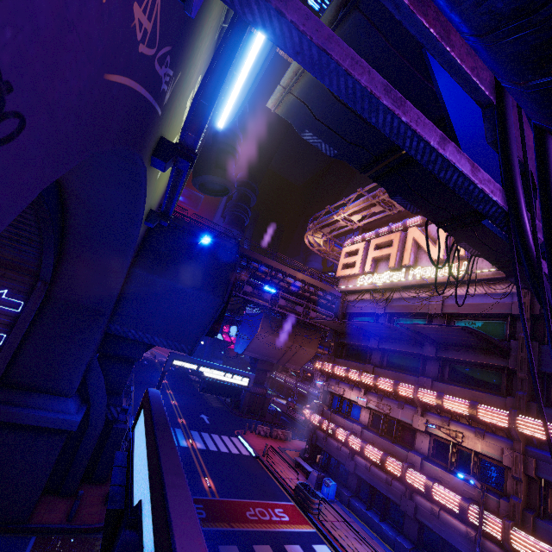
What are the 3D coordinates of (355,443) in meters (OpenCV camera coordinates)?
(5.88, 12.36, 20.33)

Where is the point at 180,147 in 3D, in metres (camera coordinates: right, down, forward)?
(-2.18, -2.93, 6.32)

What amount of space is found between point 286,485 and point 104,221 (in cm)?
2165

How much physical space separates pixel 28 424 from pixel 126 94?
13623mm

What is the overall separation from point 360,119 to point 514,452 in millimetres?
16640

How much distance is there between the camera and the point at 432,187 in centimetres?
960

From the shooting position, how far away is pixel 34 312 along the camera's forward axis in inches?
456

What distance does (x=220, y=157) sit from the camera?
16.1 meters

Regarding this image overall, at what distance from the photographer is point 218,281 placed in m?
15.3

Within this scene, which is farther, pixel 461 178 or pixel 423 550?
pixel 423 550

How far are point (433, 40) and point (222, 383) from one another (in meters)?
16.7

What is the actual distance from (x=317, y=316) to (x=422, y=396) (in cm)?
2084

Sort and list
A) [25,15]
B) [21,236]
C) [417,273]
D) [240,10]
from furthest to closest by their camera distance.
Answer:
1. [417,273]
2. [21,236]
3. [240,10]
4. [25,15]

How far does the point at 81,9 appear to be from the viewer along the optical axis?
170 cm

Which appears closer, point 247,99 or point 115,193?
point 115,193

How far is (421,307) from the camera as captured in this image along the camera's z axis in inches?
821

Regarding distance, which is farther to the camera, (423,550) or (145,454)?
(423,550)

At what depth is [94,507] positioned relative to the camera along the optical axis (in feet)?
41.2

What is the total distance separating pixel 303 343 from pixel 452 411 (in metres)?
25.2

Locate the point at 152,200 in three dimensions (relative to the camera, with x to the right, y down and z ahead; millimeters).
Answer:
(-4540, -2769, 10125)

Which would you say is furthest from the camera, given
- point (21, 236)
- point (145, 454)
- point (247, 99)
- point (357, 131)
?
point (247, 99)

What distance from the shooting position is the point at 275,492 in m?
19.3

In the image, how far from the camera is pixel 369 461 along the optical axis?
19.9 metres
